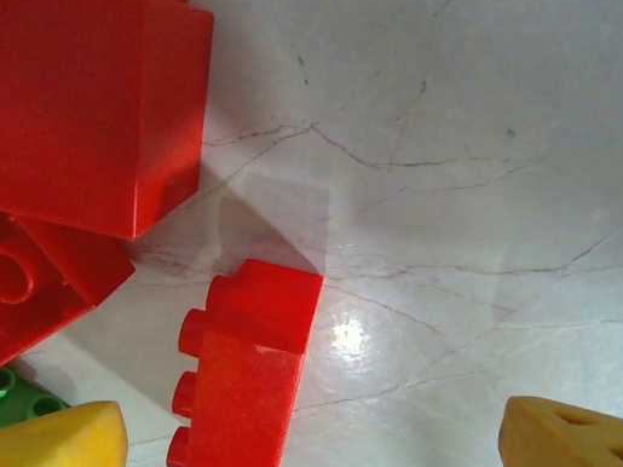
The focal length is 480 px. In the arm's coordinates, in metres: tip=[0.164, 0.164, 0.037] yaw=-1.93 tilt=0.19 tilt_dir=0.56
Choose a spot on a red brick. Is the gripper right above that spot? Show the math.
Red brick: at (242, 413)
Spot straight below the gripper: (327, 346)
Gap right in the picture ≈ -0.014 m
Gap up in the picture ≈ 0.001 m
Picture right, in the arm's axes = (cos(yaw), sin(yaw)) = (cos(-1.93), sin(-1.93)) = (-0.352, -0.936)
Picture up, in the arm's axes = (-sin(yaw), cos(yaw)) = (0.936, -0.352)
Move = gap right * picture right + gap up * picture up = -0.014 * (-0.352, -0.936) + 0.001 * (0.936, -0.352) = (0.006, 0.013) m
New position = tip + move = (0.164, 0.164) + (0.006, 0.013) = (0.170, 0.177) m
Distance to move = sqrt(0.006^2 + 0.013^2) = 0.014 m
Lined up (within 0.02 m)? 0.014 < 0.02, so yes
